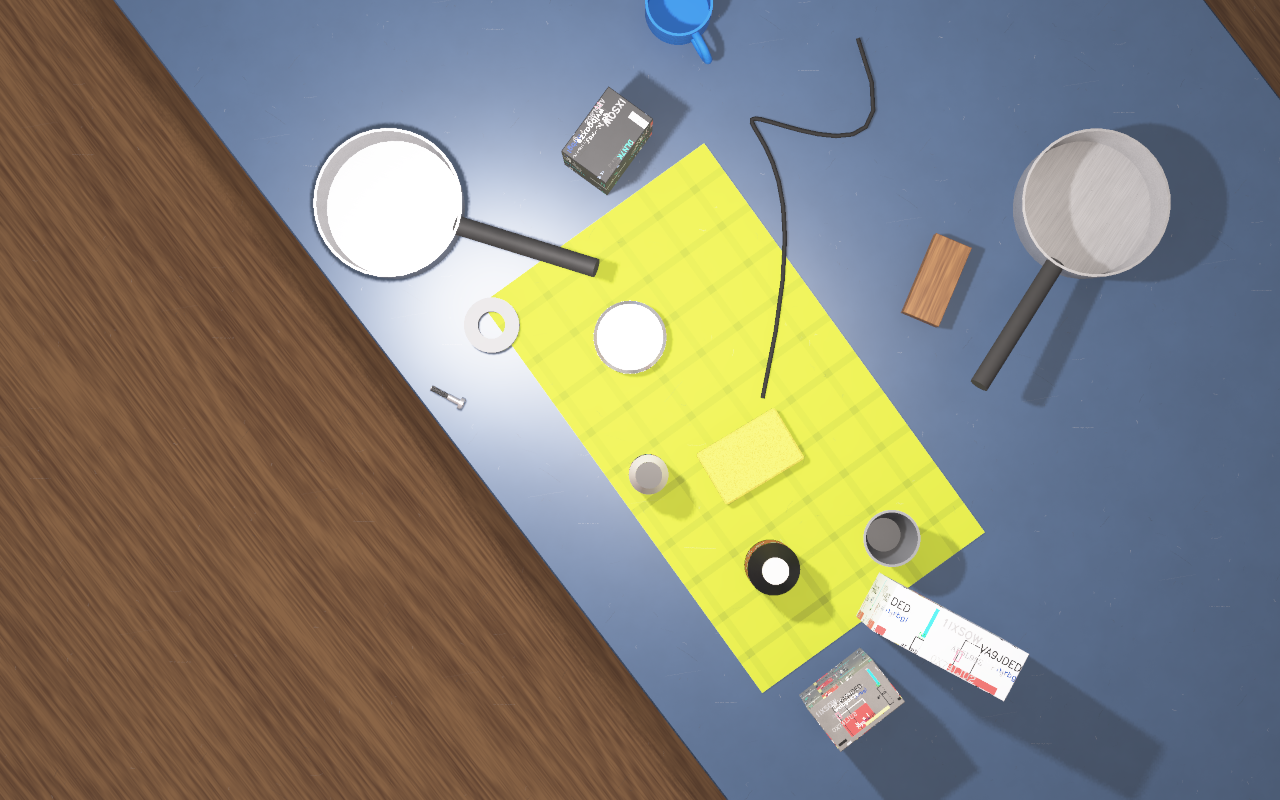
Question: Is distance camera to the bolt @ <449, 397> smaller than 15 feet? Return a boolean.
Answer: true

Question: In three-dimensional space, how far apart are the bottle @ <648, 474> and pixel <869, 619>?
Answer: about 1.0 feet

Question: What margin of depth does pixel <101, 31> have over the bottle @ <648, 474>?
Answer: about 2.9 feet

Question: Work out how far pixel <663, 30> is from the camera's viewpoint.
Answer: about 10.3 feet

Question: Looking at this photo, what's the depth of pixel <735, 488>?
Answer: about 10.5 feet

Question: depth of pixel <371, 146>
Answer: about 10.6 feet

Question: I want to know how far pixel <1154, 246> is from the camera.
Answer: about 10.3 feet

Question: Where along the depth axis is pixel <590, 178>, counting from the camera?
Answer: about 10.3 feet

